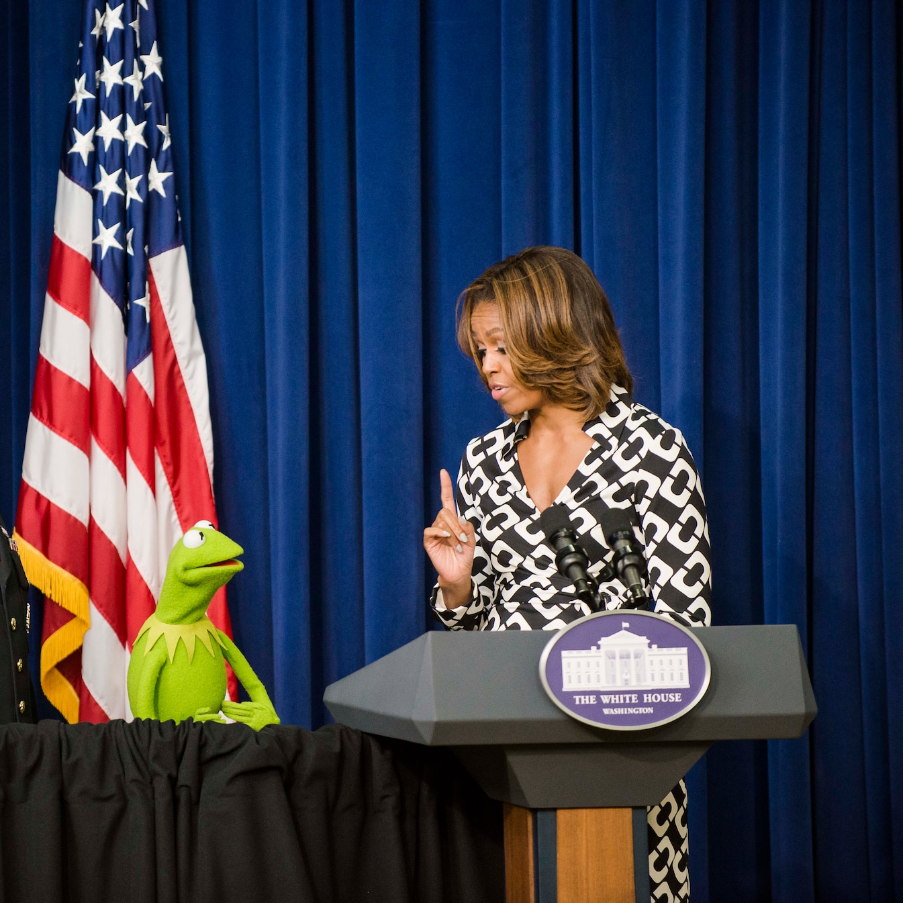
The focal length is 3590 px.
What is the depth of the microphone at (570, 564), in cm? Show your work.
Edge pixels: (547, 508), (595, 612)
Actual span across the line of sight ≈ 17.2 cm
Span in the image = √((595 - 547)² + (612 - 508)²) = 115 px
Distance = focal length × actual span / span in the image = 3590 × 17.2 / 115 = 536.9 cm
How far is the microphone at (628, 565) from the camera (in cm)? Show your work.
Edge pixels: (612, 508), (643, 610)
Actual span across the line of sight ≈ 16.0 cm
Span in the image = √((643 - 612)² + (610 - 508)²) = 107 px
Distance = focal length × actual span / span in the image = 3590 × 16.0 / 107 = 536.8 cm
